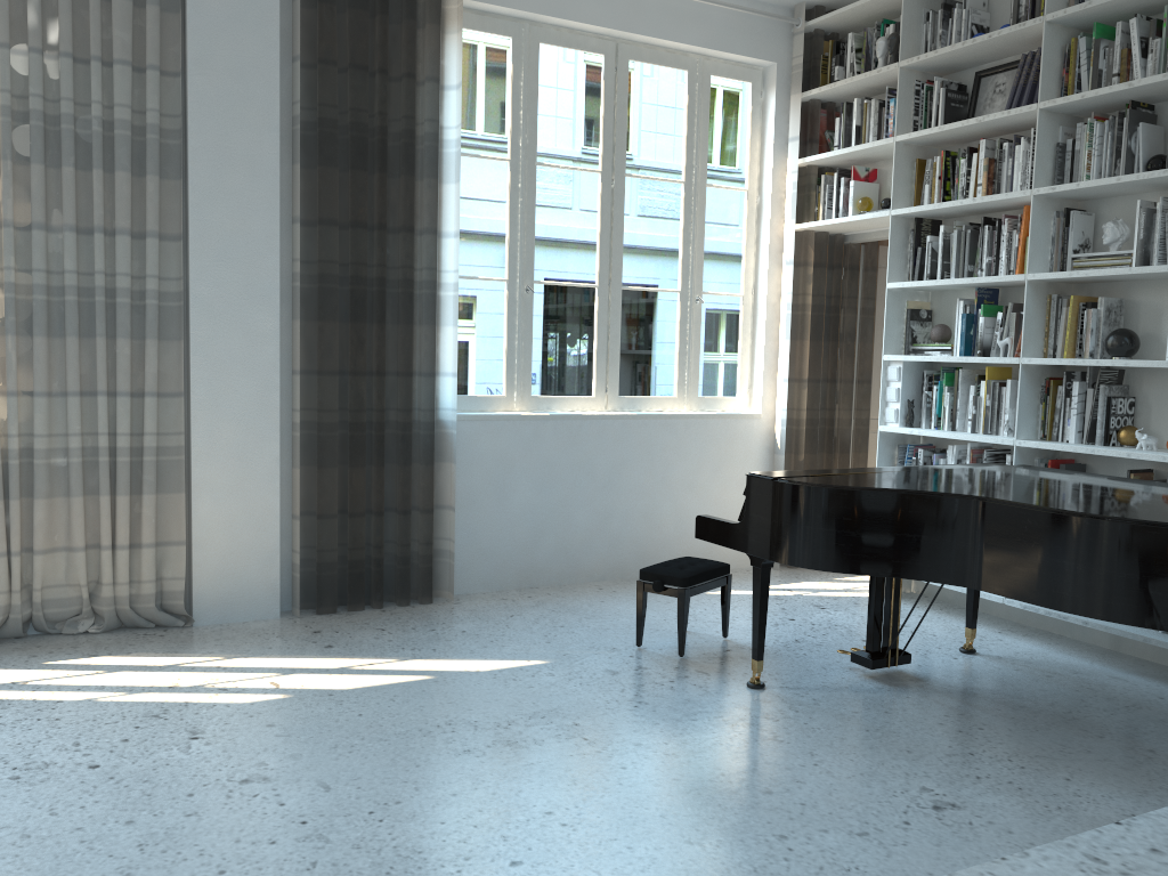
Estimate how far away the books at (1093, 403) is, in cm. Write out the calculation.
Opposite edges: (1100, 367), (1095, 443)
Physical size ≈ 32.7 cm
Apparent size = √((1100 - 1095)² + (443 - 367)²) = 76 px
Focal length ≈ 1010 px
Depth = focal length · physical size / apparent size = 1010 · 32.7 / 76 = 434.6 cm
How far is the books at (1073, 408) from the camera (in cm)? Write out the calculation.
Opposite edges: (1074, 371), (1068, 443)
Physical size ≈ 32.0 cm
Apparent size = √((1074 - 1068)² + (443 - 371)²) = 72 px
Depth = focal length · physical size / apparent size = 1010 · 32.0 / 72 = 448.9 cm
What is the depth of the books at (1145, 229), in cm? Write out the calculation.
Opposite edges: (1147, 200), (1141, 265)
Physical size ≈ 27.2 cm
Apparent size = √((1147 - 1141)² + (265 - 200)²) = 65 px
Depth = focal length · physical size / apparent size = 1010 · 27.2 / 65 = 422.6 cm
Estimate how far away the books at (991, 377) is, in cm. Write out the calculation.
Opposite edges: (999, 366), (994, 433)
Physical size ≈ 32.2 cm
Apparent size = √((999 - 994)² + (433 - 366)²) = 67 px
Depth = focal length · physical size / apparent size = 1010 · 32.2 / 67 = 485.4 cm
